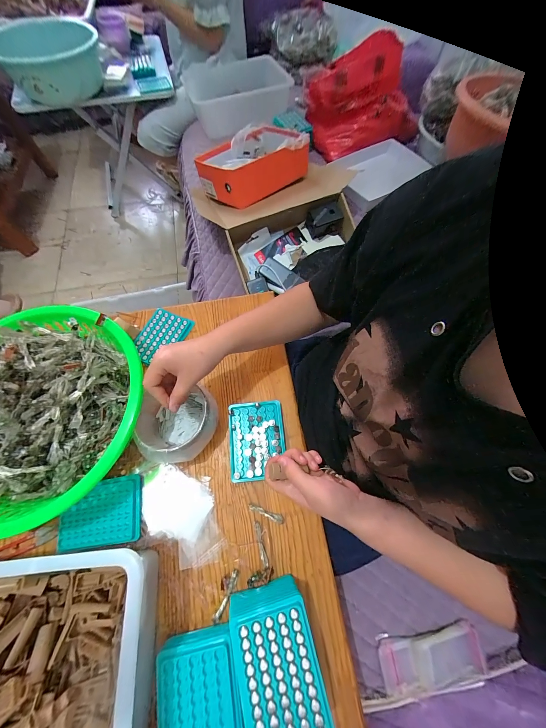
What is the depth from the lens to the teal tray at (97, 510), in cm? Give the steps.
Opposite edges: (59, 517), (141, 516)
Actual size across the view ≈ 12.9 cm
Apparent size = sqrt((141 - 59)^2 + (517 - 516)^2) = 82 px
Focal length ≈ 250 px
Depth = focal length * actual size / apparent size = 250 * 12.9 / 82 = 39.3 cm
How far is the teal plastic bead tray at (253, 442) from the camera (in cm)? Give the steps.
Opposite edges: (257, 402), (257, 481)
Actual size across the view ≈ 14.0 cm
Apparent size = 481 - 402 = 79 px
Depth = focal length * actual size / apparent size = 250 * 14.0 / 79 = 44.3 cm
